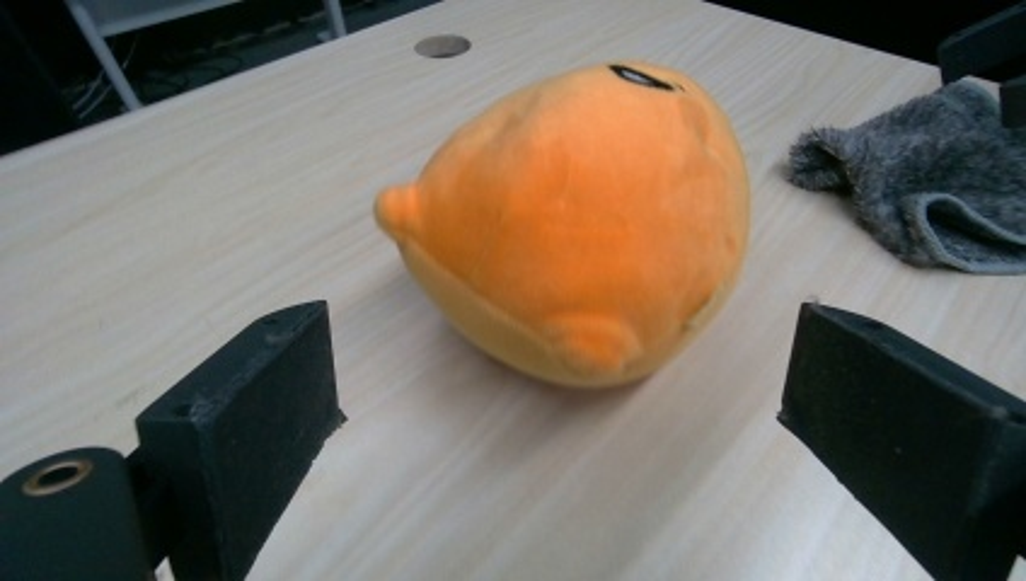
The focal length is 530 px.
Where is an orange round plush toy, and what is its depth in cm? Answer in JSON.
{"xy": [581, 219], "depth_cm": 16.1}
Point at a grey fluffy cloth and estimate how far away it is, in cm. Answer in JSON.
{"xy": [930, 182], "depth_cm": 28.9}
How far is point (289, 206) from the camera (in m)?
0.314
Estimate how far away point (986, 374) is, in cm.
22.9
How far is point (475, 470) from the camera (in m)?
0.204
